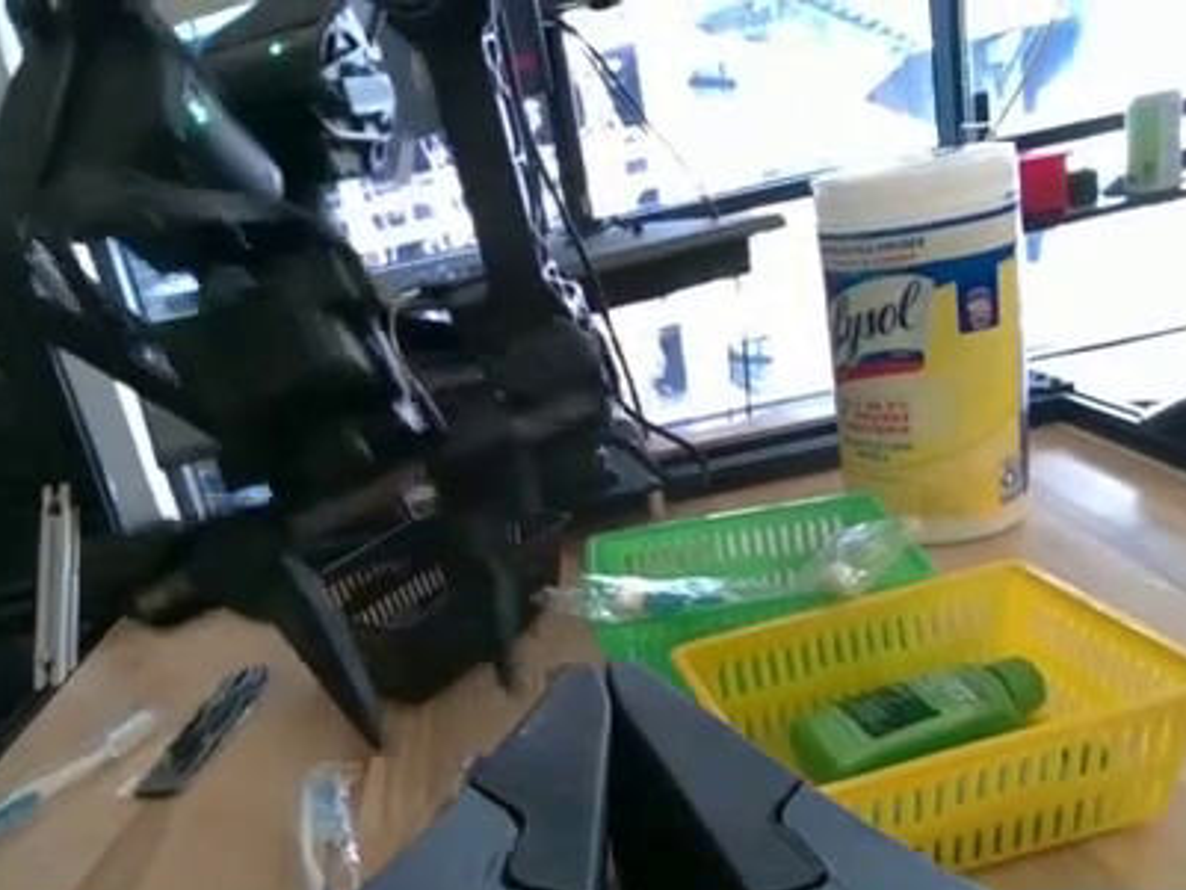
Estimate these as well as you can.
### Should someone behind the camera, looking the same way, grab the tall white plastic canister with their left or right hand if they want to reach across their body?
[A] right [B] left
B

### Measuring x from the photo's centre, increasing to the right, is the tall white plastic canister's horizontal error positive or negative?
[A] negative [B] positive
B

